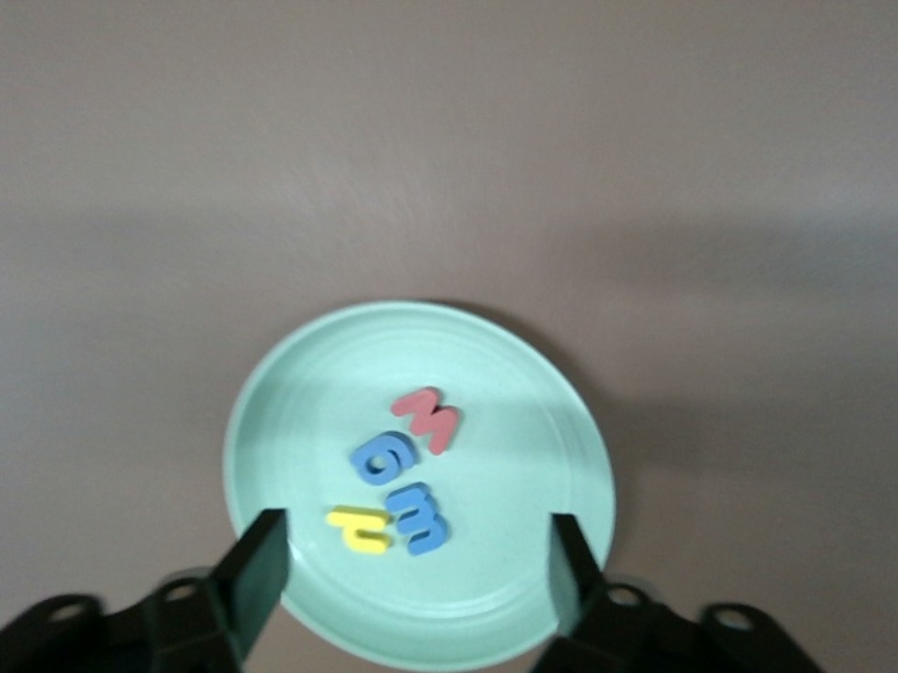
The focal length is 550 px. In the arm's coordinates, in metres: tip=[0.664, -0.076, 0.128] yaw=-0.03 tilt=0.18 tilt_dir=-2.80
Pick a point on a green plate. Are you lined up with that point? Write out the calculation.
Green plate: at (459, 606)
Spot straight below the gripper: (472, 427)
Error right in the image ~ -0.009 m
Error up in the image ~ -0.103 m
Image right, in the arm's axes = (cos(yaw), sin(yaw)) = (cos(-0.03), sin(-0.03)) = (1.000, -0.030)
Image up, in the arm's axes = (-sin(yaw), cos(yaw)) = (0.030, 1.000)
Move = error right * image right + error up * image up = -0.009 * (1.000, -0.030) + (-0.103) * (0.030, 1.000) = (-0.012, -0.103) m
New position = tip + move = (0.664, -0.076) + (-0.012, -0.103) = (0.652, -0.179) m
Length of the move = sqrt((-0.012)**2 + (-0.103)**2) = 0.104 m
Lined up (within 0.02 m)? 0.104 >= 0.02, so no
